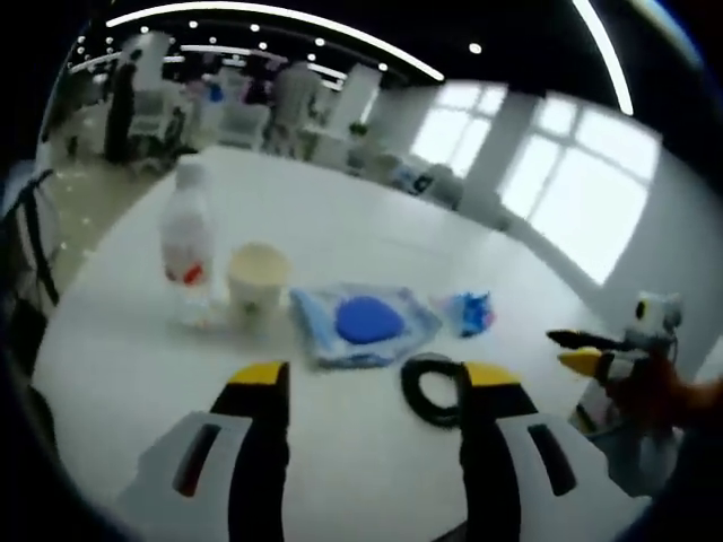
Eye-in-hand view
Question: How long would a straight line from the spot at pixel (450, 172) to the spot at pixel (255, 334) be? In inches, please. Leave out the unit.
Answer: 113.7

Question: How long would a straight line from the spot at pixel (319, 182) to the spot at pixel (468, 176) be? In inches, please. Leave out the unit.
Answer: 111.2

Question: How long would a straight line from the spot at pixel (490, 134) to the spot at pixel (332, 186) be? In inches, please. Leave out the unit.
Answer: 116.3

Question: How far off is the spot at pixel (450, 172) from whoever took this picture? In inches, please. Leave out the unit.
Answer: 103.7

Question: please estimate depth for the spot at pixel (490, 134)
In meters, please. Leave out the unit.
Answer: 2.637

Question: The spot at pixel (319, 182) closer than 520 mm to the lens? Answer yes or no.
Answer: no

